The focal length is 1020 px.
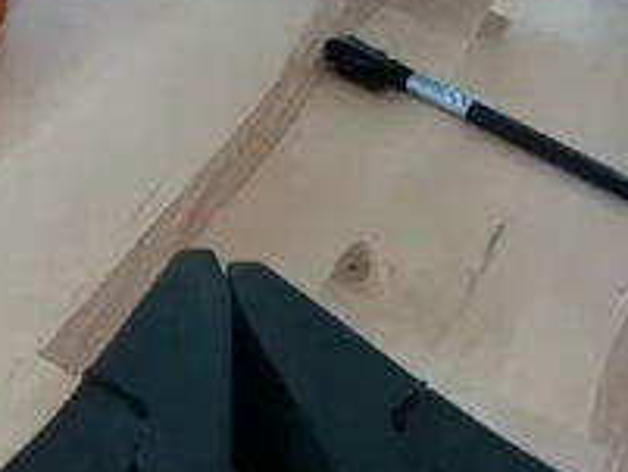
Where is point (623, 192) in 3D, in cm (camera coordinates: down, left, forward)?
(-1.3, -8.5, 30.3)

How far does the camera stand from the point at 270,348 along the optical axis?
3.32 inches

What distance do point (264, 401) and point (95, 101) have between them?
0.699 feet

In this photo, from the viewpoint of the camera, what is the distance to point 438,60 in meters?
0.338

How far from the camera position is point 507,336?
0.820ft

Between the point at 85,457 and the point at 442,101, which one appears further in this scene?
the point at 442,101

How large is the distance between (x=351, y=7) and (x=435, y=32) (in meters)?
0.030

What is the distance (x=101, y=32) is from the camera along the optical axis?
1.016 ft

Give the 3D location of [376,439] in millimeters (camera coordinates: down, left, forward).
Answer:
(13, -4, 71)

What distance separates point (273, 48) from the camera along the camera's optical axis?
1.058ft

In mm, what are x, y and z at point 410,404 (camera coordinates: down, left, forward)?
(12, -6, 76)

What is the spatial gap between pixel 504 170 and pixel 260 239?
3.25 inches

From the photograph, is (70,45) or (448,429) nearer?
(448,429)

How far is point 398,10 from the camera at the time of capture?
0.359 metres

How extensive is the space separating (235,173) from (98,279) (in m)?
0.056

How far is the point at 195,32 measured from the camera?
1.054 ft

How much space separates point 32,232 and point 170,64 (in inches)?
3.43

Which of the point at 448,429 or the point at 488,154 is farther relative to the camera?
the point at 488,154

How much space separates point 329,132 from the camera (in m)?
0.295

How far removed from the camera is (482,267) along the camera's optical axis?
266 mm

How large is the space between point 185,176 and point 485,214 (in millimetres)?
81
